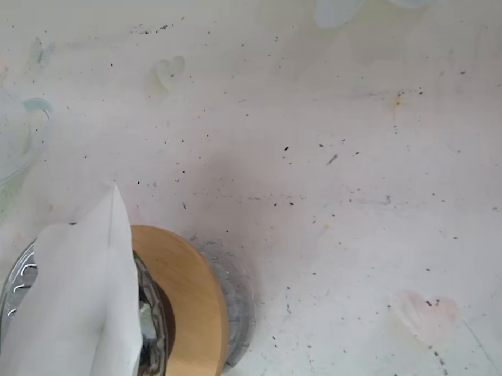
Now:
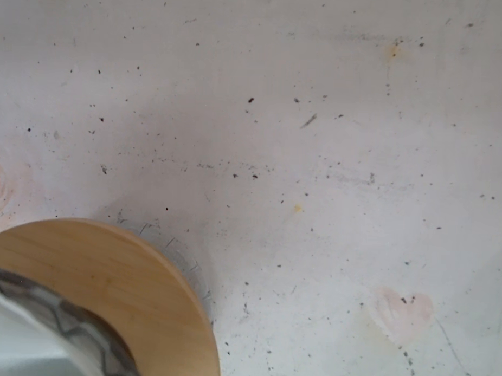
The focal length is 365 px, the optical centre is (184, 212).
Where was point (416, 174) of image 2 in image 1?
[428, 193]
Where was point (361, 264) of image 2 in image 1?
[385, 271]
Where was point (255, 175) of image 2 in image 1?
[291, 203]
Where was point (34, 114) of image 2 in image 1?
[142, 172]
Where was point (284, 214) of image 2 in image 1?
[316, 232]
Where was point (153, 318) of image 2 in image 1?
[189, 273]
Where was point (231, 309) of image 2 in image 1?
[277, 309]
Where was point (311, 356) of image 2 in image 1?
[346, 351]
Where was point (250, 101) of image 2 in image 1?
[286, 149]
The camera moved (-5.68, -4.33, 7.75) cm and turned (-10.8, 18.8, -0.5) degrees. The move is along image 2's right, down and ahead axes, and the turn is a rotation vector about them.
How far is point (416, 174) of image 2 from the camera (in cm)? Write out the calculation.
Match in image 1: (428, 193)
Lens distortion: small
With the camera's turn undone = (428, 193) rotated by (10.8, -18.8, 0.5) degrees = (285, 131)
Shift in x = 285 - 416 = -131 px
Pixels from centre = 285 - 184 = 101 px
Depth = (focal length * move right - pixels from centre * move ahead) / shift = (365 * (-5.68) - 101 * 7.75) / (-131) = (-2073.2 - 782.75) / (-131) = -2855.95 / (-131) = 21.8 cm
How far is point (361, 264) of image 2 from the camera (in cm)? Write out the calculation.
Match in image 1: (385, 271)
Lens distortion: small
With the camera's turn undone = (385, 271) rotated by (10.8, -18.8, 0.5) degrees = (247, 200)
Shift in x = 247 - 361 = -114 px
Pixels from centre = 247 - 184 = 63 px
Depth = (focal length * move right - pixels from centre * move ahead) / shift = (365 * (-5.68) - 63 * 7.75) / (-114) = (-2073.2 - 488.25) / (-114) = -2561.45 / (-114) = 22.5 cm
